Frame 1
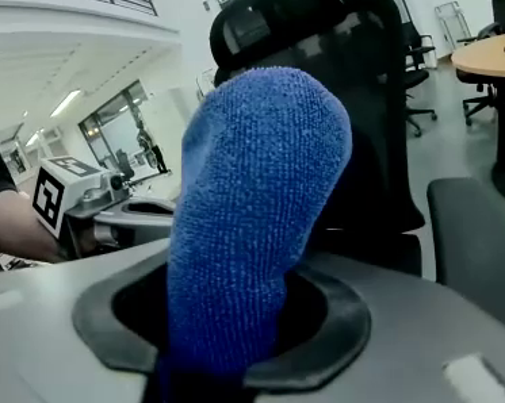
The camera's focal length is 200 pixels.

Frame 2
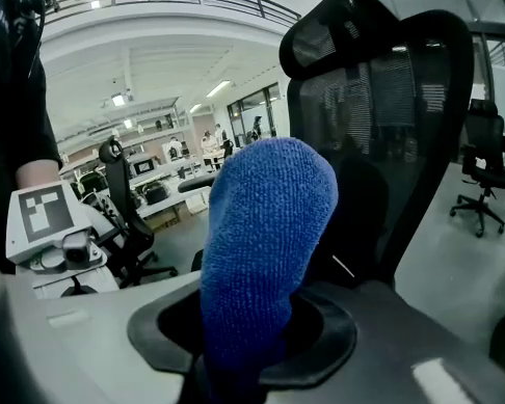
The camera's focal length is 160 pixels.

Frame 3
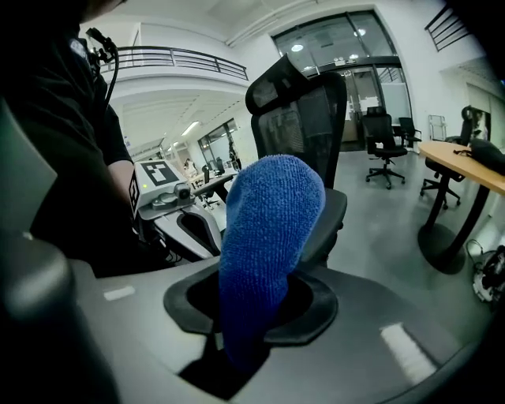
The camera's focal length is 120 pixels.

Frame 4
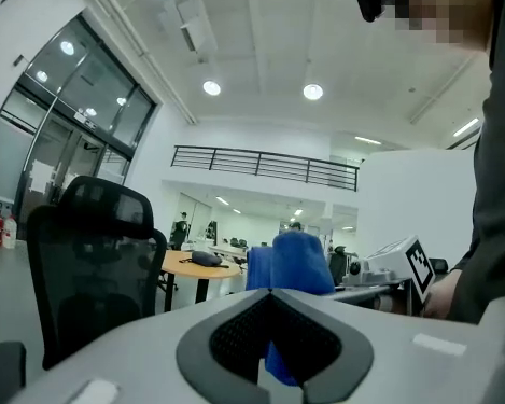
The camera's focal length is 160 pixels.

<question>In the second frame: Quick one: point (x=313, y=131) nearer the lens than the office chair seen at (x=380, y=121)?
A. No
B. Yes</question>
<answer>A. No</answer>
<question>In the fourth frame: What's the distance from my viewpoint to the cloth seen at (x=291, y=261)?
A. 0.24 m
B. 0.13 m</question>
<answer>B. 0.13 m</answer>
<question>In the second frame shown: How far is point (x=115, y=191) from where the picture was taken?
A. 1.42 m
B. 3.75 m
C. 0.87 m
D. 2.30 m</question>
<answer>C. 0.87 m</answer>
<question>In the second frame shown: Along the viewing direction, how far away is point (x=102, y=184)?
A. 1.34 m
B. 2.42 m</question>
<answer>A. 1.34 m</answer>
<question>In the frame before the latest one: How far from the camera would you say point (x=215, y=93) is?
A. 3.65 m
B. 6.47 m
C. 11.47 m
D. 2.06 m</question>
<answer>D. 2.06 m</answer>
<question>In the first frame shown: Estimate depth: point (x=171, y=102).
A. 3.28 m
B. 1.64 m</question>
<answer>A. 3.28 m</answer>
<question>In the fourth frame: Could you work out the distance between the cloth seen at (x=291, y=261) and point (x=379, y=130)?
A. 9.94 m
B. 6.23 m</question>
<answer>B. 6.23 m</answer>
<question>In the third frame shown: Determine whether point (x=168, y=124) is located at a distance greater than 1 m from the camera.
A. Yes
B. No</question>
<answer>A. Yes</answer>
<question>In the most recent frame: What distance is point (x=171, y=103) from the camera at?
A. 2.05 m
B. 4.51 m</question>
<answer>B. 4.51 m</answer>
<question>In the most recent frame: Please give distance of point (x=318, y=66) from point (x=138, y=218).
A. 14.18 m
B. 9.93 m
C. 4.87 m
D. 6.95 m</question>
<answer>C. 4.87 m</answer>
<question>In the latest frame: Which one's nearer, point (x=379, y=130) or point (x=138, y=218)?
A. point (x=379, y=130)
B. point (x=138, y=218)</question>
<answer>B. point (x=138, y=218)</answer>
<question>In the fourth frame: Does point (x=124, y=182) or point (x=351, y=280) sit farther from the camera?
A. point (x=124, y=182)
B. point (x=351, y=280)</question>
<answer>A. point (x=124, y=182)</answer>
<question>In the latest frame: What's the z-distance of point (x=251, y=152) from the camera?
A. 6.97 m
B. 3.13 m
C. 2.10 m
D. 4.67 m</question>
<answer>D. 4.67 m</answer>
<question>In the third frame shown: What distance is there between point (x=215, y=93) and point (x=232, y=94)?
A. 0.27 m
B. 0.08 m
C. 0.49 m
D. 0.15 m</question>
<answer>C. 0.49 m</answer>
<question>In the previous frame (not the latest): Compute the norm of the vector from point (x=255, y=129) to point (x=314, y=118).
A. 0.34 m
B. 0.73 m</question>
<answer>A. 0.34 m</answer>
